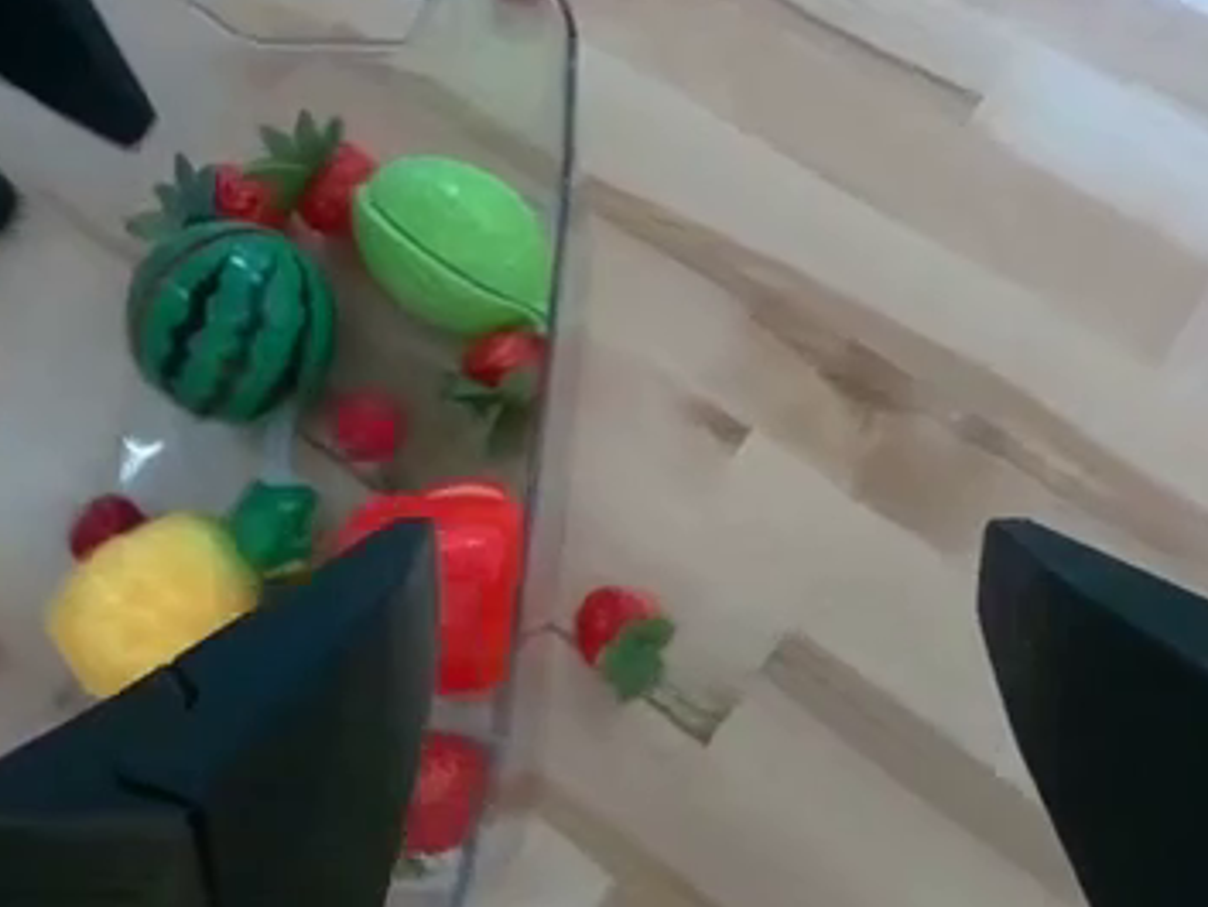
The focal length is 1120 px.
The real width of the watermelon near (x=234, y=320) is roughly 5.9 centimetres.
